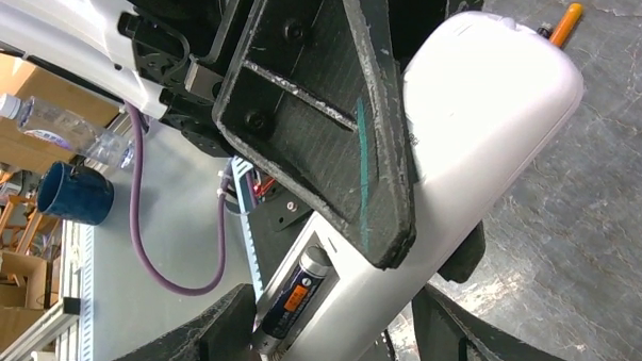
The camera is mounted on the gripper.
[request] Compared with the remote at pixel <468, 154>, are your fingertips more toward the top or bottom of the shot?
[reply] Bottom.
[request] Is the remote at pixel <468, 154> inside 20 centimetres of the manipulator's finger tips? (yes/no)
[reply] Yes.
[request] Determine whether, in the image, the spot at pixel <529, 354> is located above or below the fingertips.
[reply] Below.
